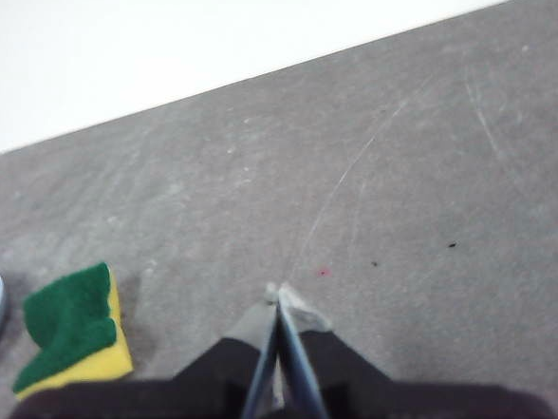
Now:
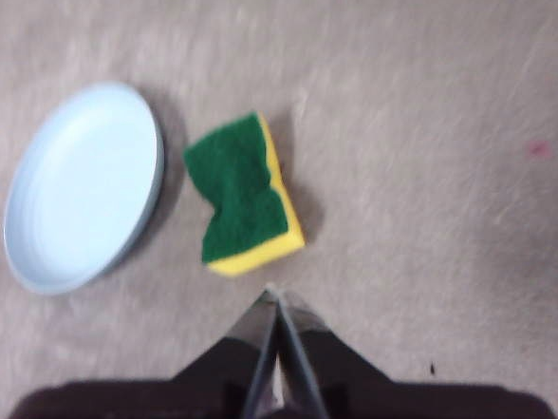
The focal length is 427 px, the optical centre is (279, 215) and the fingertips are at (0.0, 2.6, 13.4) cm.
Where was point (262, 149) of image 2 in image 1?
[106, 288]
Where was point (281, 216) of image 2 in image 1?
[111, 331]
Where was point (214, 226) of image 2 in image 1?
[38, 358]
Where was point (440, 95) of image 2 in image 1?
[258, 251]
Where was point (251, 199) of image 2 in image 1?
[84, 323]
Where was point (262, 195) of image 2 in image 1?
[97, 321]
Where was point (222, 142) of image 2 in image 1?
[67, 285]
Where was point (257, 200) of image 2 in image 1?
[90, 324]
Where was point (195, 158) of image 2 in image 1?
[37, 300]
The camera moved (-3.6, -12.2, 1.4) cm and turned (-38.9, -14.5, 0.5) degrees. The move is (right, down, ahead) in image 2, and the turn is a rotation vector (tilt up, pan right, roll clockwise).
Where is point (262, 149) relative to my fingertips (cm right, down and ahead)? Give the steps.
In image 1: (106, 288)
Lens distortion: small
Corrected for the turn = (106, 288) rotated by (38.9, 14.5, -0.5) degrees = (212, -18)
Disparity in y = -18 − 149 = -167 px
Pixels from centre = -18 − 215 = -233 px
Depth = (focal length × move down − pixels from centre × move ahead) ÷ disparity = (427 × (-12.2) − (-233) × 1.4) ÷ (-167) = (-5209.4 − (-326.2)) ÷ (-167) = -4883.2 ÷ (-167) = 29.2 cm
Right of the camera = (x − centre x) × depth ÷ focal length = (262 − 279) × 29.2 ÷ 427 = -1.2 cm
Down from the camera = (y − centre y) × depth ÷ focal length = (149 − 215) × 29.2 ÷ 427 = -4.5 cm
From the fingertips = (right, down, depth) − fingertips = (-1.2, -4.5, 29.2) − (0.0, 2.6, 13.4) = (-1.2, -7.1, 15.8) cm
Would the fingertips close on that exact spot? no
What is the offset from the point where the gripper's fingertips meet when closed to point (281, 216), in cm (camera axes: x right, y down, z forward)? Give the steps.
In image 1: (111, 331)
Lens distortion: small
Corrected for the turn = (111, 331) rotated by (38.9, 14.5, -0.5) degrees = (225, 29)
Disparity in y = 29 − 216 = -187 px
Pixels from centre = 29 − 215 = -186 px
Depth = (focal length × move down − pixels from centre × move ahead) ÷ disparity = (427 × (-12.2) − (-186) × 1.4) ÷ (-187) = (-5209.4 − (-260.4)) ÷ (-187) = -4949 ÷ (-187) = 26.5 cm
Right of the camera = (x − centre x) × depth ÷ focal length = (281 − 279) × 26.5 ÷ 427 = 0.1 cm
Down from the camera = (y − centre y) × depth ÷ focal length = (216 − 215) × 26.5 ÷ 427 = 0.1 cm
From the fingertips = (right, down, depth) − fingertips = (0.1, 0.1, 26.5) − (0.0, 2.6, 13.4) = (0.1, -2.5, 13.1) cm
Would the fingertips close on that exact spot? no
